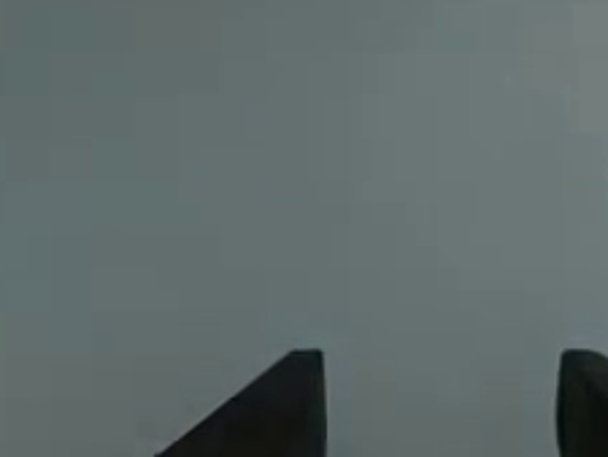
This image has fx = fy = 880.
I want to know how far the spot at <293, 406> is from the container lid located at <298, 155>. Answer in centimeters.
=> That's roughly 13.3 centimeters.
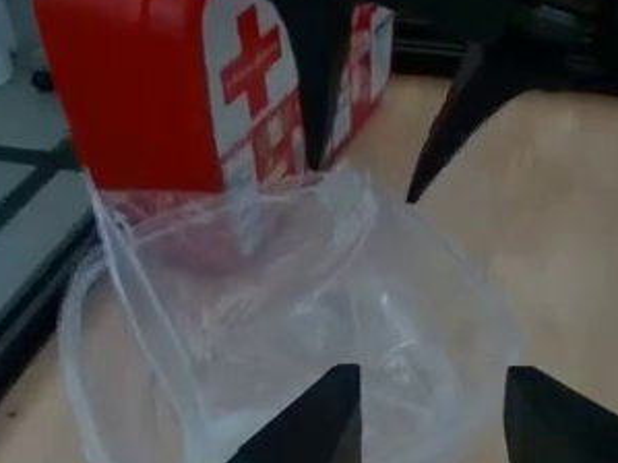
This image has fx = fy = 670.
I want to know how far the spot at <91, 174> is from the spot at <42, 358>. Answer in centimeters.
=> That's roughly 9.6 centimeters.
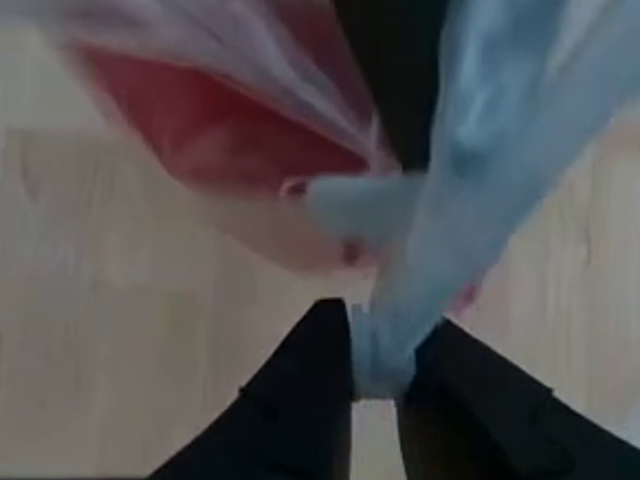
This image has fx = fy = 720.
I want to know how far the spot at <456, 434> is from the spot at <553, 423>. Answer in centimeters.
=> That's roughly 1.1 centimeters.
